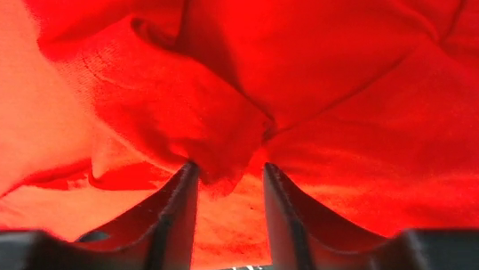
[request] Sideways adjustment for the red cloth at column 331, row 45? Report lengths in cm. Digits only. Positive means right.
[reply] 3.3
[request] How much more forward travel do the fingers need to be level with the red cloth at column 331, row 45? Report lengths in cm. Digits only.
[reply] 0.8
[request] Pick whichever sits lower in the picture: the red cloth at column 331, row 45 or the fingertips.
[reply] the fingertips
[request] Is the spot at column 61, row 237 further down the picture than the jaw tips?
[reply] yes
